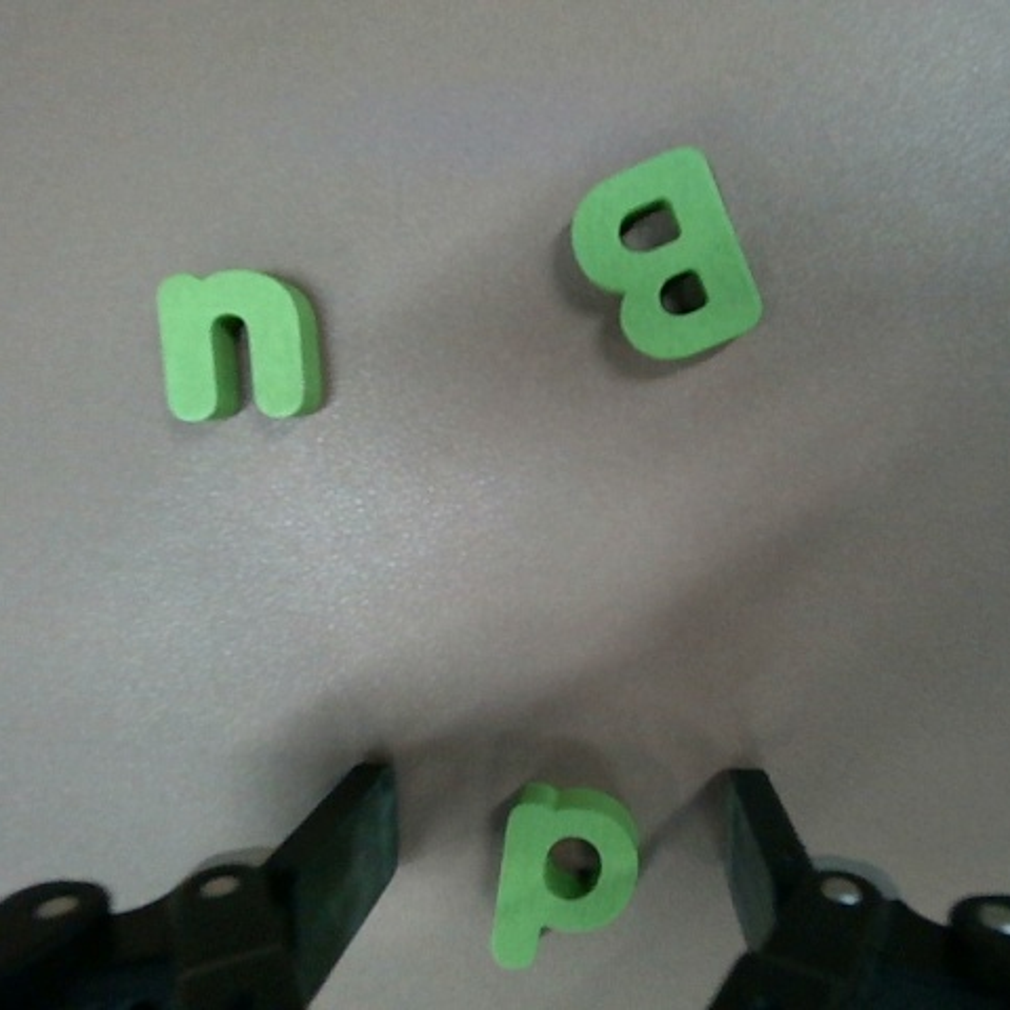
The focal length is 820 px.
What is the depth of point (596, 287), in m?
0.14
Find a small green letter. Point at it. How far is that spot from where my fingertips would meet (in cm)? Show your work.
Where the fingertips would meet: pixel (559, 822), depth ≈ 16.4 cm
Small green letter: pixel (541, 895), depth ≈ 14.5 cm
Forward = object depth - fingertip depth = 14.5 - 16.4 = -1.9 cm
Right of the fingertips ≈ -0.2 cm
Down from the fingertips ≈ 0.6 cm
Straight-line distance = √(forward² + right² + down²) = √((-1.9)² + (-0.2)² + 0.6²) = 2.0 cm
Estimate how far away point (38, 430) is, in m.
0.14
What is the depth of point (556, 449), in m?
0.14
